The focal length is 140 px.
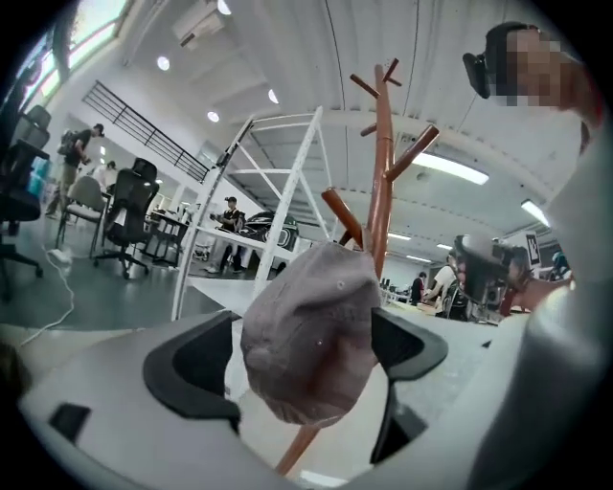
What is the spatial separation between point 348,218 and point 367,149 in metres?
2.545

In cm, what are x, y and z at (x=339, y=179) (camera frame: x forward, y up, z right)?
(307.7, 146.3, 76.4)

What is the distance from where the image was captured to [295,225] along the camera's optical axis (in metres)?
0.982

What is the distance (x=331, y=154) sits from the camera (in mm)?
2368

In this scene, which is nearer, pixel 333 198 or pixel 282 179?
pixel 333 198

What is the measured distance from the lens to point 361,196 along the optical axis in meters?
3.419

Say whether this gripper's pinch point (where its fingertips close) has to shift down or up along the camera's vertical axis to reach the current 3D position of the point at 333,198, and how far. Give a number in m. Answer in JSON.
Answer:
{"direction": "up", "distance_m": 0.109}

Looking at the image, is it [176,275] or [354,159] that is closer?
[176,275]

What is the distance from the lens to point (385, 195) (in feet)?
0.625

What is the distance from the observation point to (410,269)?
574.1 centimetres

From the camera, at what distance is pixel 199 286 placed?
856 millimetres

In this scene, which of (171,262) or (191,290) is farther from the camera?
(171,262)

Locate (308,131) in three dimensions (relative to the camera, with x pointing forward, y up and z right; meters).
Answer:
(0.723, 0.659, 0.018)

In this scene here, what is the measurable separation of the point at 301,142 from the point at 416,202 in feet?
10.565

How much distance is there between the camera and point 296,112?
1.531 metres

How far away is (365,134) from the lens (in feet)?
1.024

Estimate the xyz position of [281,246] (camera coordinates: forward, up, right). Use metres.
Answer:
(0.920, -0.018, -0.159)

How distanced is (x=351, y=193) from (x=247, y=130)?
9.771 ft

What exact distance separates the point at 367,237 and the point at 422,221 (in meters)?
4.759

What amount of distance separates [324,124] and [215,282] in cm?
221.3

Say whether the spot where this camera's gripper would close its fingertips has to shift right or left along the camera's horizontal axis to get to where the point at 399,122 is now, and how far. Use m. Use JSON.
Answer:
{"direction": "right", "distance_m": 1.128}

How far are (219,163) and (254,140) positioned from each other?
442 millimetres

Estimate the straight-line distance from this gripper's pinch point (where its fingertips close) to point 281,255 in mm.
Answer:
657

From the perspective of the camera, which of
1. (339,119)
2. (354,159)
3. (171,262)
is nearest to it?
(339,119)

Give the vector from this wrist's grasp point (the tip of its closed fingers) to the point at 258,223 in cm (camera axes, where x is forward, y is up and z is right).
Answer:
(87.9, 19.7, -34.5)

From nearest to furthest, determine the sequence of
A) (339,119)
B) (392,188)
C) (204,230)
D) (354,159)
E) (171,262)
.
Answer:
(392,188) < (204,230) < (339,119) < (171,262) < (354,159)

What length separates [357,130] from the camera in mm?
1706
